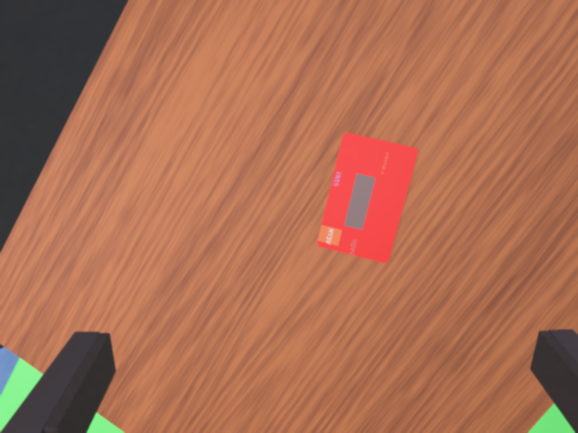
Operator: Tell the distance of the fingers tips to the card. Report lengths in millimetres. Digits only.
Robot: 239
Operator: Pick whichever of the point at column 325, row 209 and the point at column 189, row 305 is closer to the fingertips.
Robot: point at column 325, row 209
Operator: Is the gap between the fingertips and the point at column 285, row 381 smaller than 400 millimeters? True or false?
Robot: True
